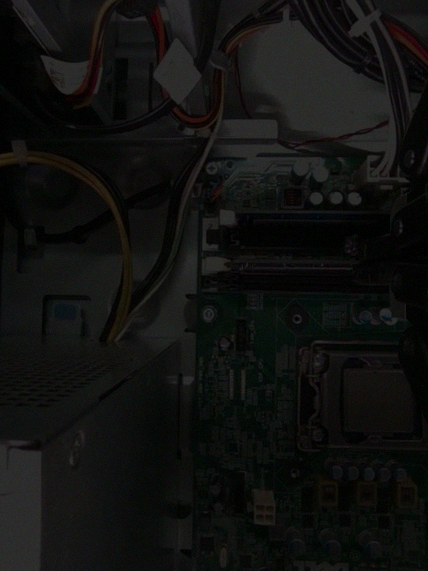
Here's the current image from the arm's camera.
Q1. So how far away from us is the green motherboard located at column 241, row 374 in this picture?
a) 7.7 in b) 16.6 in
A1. a

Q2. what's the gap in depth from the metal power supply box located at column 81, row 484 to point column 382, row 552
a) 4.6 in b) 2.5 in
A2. a

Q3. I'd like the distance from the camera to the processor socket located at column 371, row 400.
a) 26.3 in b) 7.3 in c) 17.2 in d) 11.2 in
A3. b

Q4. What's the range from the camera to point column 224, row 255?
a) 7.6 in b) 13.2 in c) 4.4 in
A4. a

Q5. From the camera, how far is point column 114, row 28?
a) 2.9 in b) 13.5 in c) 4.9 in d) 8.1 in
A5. d

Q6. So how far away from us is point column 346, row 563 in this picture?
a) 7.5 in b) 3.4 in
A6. a

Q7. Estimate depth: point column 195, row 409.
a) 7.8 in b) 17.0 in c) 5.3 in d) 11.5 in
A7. a

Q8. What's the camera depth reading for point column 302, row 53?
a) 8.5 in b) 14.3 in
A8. a

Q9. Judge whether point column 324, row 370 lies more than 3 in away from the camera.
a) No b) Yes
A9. b

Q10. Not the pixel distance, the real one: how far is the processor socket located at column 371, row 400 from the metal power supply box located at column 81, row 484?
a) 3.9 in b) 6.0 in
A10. b

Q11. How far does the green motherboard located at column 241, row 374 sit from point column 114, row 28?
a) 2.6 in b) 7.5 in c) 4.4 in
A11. b

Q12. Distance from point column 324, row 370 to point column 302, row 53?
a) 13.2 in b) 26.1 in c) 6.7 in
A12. c

